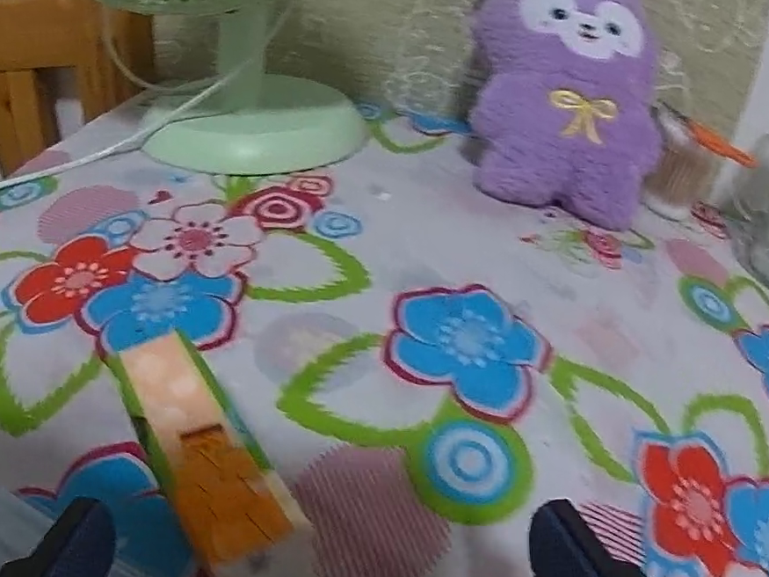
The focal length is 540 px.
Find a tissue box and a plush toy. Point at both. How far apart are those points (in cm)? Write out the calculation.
Tissue box: pixel (244, 523), depth: about 11.2 cm
Plush toy: pixel (562, 111), depth: about 29.4 cm
Difference across the image: about 25.4 cm
Depth difference = 29.4 - 11.2 = 18.2 cm
Straight-line distance = sqrt(difference across the image^2 + depth difference^2) = sqrt(25.4^2 + 18.2^2) = 31.2 cm
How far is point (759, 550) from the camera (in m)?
0.161
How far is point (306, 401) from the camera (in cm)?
20.6
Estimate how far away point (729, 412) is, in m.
0.215
